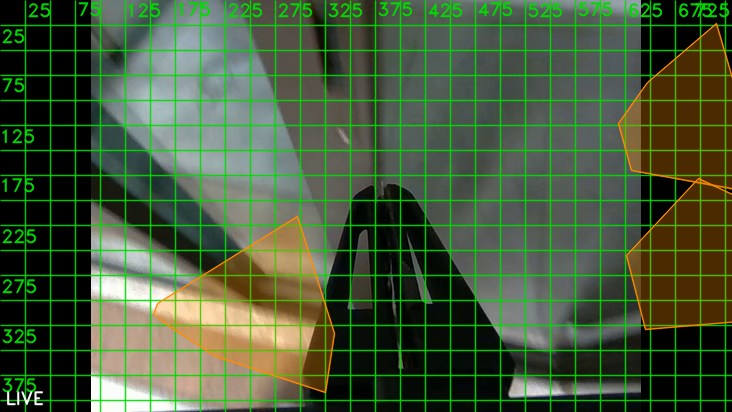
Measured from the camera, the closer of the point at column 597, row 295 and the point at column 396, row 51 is the point at column 597, row 295.
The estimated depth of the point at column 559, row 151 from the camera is 133.0 centimeters.
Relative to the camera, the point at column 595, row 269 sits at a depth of 115.7 centimeters.
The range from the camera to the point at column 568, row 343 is 102.2 centimeters.
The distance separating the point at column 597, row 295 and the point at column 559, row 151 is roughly 51.6 centimeters.
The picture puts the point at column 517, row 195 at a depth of 127.7 centimeters.
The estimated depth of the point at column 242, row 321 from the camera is 115.4 centimeters.
